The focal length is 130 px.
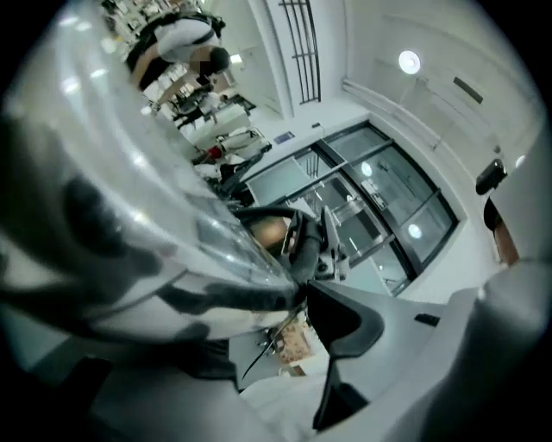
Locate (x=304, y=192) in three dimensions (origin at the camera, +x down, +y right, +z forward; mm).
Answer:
(-519, 626, 2590)

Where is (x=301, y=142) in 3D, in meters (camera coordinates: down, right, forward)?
(-1.768, 0.637, 2.769)

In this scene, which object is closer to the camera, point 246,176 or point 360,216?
point 360,216

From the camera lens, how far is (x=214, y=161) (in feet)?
8.31

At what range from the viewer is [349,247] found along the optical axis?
2.06m

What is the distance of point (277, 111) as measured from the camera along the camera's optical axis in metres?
3.24

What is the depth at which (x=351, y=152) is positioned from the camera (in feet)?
8.95

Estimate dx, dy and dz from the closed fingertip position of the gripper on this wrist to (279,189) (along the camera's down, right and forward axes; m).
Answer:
(-0.687, 0.097, 2.700)

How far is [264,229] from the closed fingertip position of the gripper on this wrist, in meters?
2.48

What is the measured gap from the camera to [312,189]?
8.435ft

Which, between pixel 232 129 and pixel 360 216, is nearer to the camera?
pixel 360 216

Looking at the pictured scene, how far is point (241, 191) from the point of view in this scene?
3.28 meters

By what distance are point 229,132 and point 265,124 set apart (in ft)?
3.31

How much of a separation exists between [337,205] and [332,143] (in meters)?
1.83

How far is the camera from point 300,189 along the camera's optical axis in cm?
256.2

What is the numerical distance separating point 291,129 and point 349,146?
1.54 m

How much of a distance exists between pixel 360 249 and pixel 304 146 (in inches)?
101.65

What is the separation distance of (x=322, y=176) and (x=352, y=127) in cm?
202.5

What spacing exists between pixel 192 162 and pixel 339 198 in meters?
3.00

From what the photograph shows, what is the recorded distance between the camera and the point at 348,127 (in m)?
2.80

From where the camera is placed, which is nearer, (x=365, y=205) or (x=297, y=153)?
(x=365, y=205)

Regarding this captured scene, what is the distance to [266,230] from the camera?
2558 millimetres

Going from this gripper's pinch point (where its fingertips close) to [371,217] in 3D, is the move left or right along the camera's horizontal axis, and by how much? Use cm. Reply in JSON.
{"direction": "right", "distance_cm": 178.9}

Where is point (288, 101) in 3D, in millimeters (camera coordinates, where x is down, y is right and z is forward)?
(-2962, 362, 2633)
